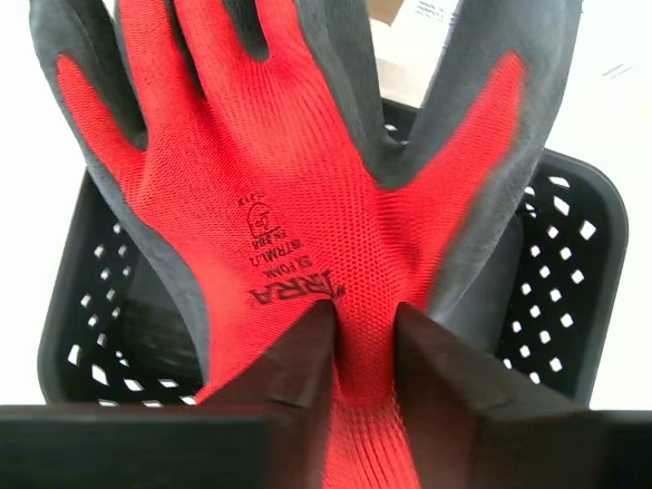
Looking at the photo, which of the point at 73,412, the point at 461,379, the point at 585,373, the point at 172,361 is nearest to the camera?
the point at 73,412

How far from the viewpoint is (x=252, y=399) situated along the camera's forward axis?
59mm

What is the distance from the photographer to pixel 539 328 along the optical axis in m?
0.183

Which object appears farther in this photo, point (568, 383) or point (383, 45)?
point (383, 45)

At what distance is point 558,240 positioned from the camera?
0.181 meters

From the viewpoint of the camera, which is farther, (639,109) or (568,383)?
(639,109)

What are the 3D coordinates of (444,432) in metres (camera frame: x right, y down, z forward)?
(0.019, 0.030, 0.069)

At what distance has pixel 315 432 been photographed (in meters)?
0.067

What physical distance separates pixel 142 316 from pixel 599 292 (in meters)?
0.187

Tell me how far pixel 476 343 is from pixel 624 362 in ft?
0.272

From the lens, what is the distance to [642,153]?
219 millimetres

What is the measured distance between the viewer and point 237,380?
0.213 ft

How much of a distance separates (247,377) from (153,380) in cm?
14.5

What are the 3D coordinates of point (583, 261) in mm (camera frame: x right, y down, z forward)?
(99, 6, 166)

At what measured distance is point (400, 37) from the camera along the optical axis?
201 mm

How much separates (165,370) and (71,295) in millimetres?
66

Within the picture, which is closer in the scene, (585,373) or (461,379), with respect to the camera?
(461,379)

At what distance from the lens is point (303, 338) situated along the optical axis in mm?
81

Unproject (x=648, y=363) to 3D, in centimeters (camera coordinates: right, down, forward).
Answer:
(16.7, 6.2, 22.3)

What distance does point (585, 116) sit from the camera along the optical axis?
0.703ft

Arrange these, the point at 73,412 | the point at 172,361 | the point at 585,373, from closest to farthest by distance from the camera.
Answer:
the point at 73,412 < the point at 585,373 < the point at 172,361

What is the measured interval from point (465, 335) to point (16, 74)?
9.25 inches

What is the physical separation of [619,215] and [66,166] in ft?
0.737
